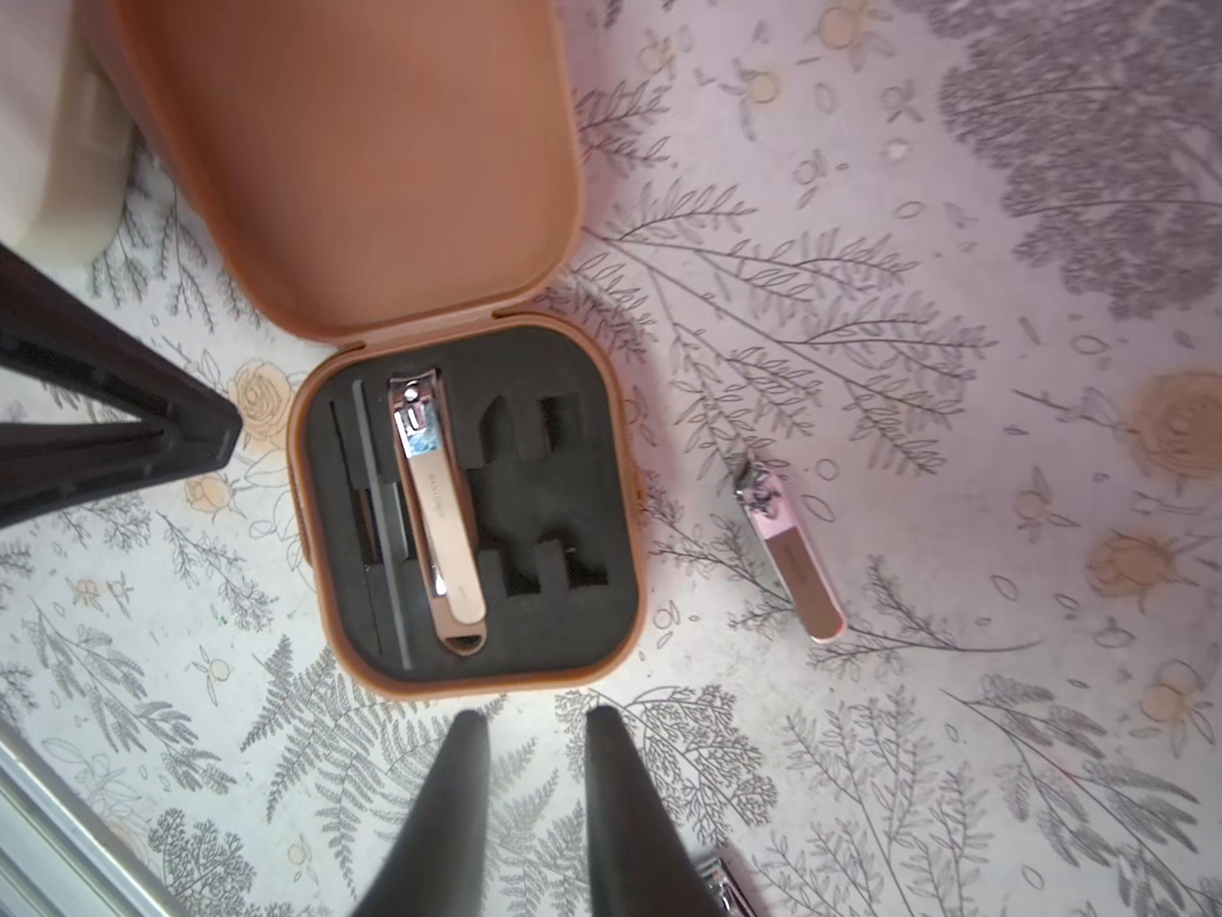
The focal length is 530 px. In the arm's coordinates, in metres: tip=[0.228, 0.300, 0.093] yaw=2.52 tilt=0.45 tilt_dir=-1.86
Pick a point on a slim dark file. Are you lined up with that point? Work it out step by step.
Slim dark file: pixel (379, 522)
Spot straight below the gripper: (572, 612)
Offset right in the image ~ -0.062 m
Offset up in the image ~ 0.025 m
Image right, in the arm's axes = (cos(yaw), sin(yaw)) = (cos(2.52), sin(2.52)) = (-0.813, 0.582)
Image up, in the arm's axes = (-sin(yaw), cos(yaw)) = (-0.582, -0.813)
Move = offset right * image right + offset up * image up = -0.062 * (-0.813, 0.582) + 0.025 * (-0.582, -0.813) = (0.036, -0.056) m
Goal = tip + move = (0.228, 0.300) + (0.036, -0.056) = (0.264, 0.244) m
Distance to move = sqrt(0.036**2 + (-0.056)**2) = 0.067 m
Lined up (within 0.02 m)? 0.067 >= 0.02, so no
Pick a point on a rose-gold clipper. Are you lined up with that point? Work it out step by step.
Rose-gold clipper: pixel (438, 507)
Spot straight below the gripper: (572, 612)
Offset right in the image ~ -0.042 m
Offset up in the image ~ 0.030 m
Image right, in the arm's axes = (cos(yaw), sin(yaw)) = (cos(2.52), sin(2.52)) = (-0.813, 0.582)
Image up, in the arm's axes = (-sin(yaw), cos(yaw)) = (-0.582, -0.813)
Move = offset right * image right + offset up * image up = -0.042 * (-0.813, 0.582) + 0.030 * (-0.582, -0.813) = (0.017, -0.049) m
Goal = tip + move = (0.228, 0.300) + (0.017, -0.049) = (0.245, 0.251) m
Distance to move = sqrt(0.017**2 + (-0.049)**2) = 0.052 m
Lined up (within 0.02 m)? 0.052 >= 0.02, so no
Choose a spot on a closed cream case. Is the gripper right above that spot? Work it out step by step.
Closed cream case: pixel (36, 148)
Spot straight below the gripper: (572, 612)
Offset right in the image ~ -0.172 m
Offset up in the image ~ 0.137 m
Image right, in the arm's axes = (cos(yaw), sin(yaw)) = (cos(2.52), sin(2.52)) = (-0.813, 0.582)
Image up, in the arm's axes = (-sin(yaw), cos(yaw)) = (-0.582, -0.813)
Move = offset right * image right + offset up * image up = -0.172 * (-0.813, 0.582) + 0.137 * (-0.582, -0.813) = (0.060, -0.211) m
Goal = tip + move = (0.228, 0.300) + (0.060, -0.211) = (0.288, 0.089) m
Distance to move = sqrt(0.060**2 + (-0.211)**2) = 0.219 m
Lined up (within 0.02 m)? 0.219 >= 0.02, so no
